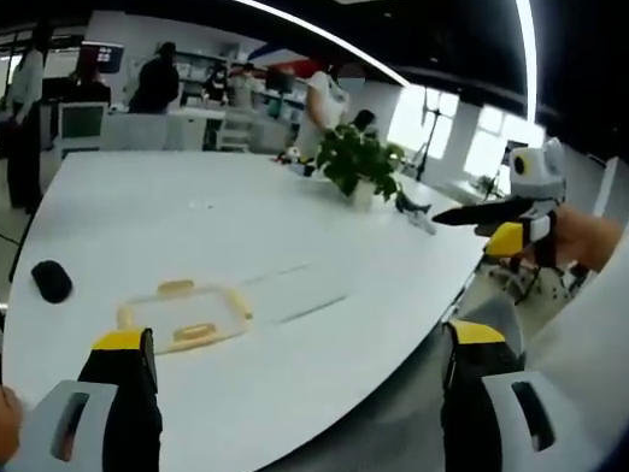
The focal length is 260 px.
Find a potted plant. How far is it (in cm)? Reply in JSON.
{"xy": [353, 160], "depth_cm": 89.1}
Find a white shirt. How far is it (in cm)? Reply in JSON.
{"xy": [334, 95], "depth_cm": 180.7}
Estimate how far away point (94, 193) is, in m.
0.566
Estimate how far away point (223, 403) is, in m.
0.233
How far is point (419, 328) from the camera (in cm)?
43.6
